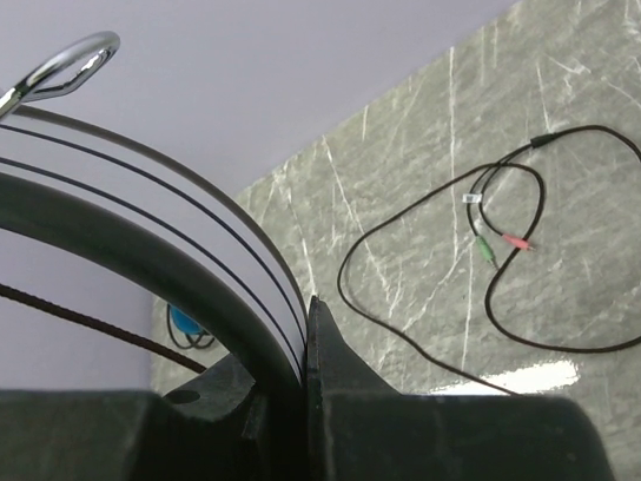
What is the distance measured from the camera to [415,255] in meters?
0.602

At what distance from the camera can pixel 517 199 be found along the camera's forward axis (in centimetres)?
53.1

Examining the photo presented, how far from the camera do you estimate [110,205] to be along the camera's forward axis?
72 mm

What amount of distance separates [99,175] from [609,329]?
1.590ft

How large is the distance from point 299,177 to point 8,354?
0.595 meters

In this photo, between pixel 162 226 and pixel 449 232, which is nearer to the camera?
pixel 162 226

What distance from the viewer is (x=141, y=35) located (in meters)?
0.586

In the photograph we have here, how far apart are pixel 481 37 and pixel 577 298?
1.222 ft

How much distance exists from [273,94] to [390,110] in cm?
17.7

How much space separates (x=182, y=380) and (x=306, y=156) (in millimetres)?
482

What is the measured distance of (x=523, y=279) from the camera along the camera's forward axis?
50.2 cm

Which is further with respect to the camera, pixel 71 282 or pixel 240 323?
pixel 71 282

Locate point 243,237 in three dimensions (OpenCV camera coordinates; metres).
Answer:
(-0.016, -0.001, 0.094)

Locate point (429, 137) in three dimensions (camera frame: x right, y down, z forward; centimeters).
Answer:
(14.9, -14.1, 64.0)

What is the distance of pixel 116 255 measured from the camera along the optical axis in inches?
2.76

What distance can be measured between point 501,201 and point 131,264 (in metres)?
0.533

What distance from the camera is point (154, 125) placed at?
72.8 centimetres

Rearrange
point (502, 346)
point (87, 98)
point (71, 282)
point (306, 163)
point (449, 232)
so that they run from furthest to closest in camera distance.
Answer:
point (71, 282), point (306, 163), point (87, 98), point (449, 232), point (502, 346)

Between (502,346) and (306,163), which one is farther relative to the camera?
(306,163)

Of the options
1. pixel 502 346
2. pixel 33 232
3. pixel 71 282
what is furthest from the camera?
pixel 71 282

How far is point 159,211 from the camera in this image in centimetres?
7.9

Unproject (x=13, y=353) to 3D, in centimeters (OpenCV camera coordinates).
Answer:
(-54.1, 19.8, 79.8)

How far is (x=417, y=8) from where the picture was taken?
1.973 ft
